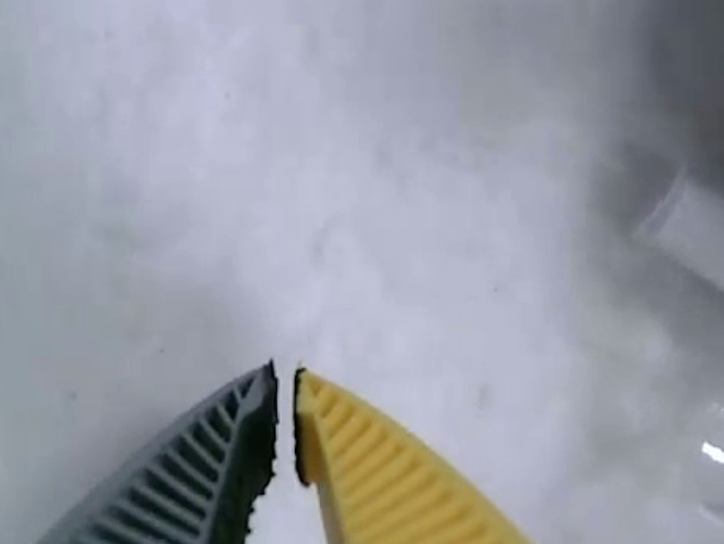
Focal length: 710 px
> In this picture, how far from the camera is the point at (347, 175)? Say it as you would aloud.
Sixteen centimetres.
> Tell me the distance between the point at (347, 175) and the point at (575, 267). Say it as you would aloud.
Five centimetres.
> Please report the distance between the lens and the point at (94, 199). Say it as you would aloud.
Sixteen centimetres.
> Where along the depth axis is the point at (720, 354), counting from the camera? Say it as you would aloud.
Sixteen centimetres.
> How long would a straight line from the point at (547, 149) to the point at (720, 354) be? Say it as you would aloud.
Six centimetres.
> Between the point at (721, 535) and the point at (655, 438), how far is it? Say it as you would aloud.
Two centimetres.
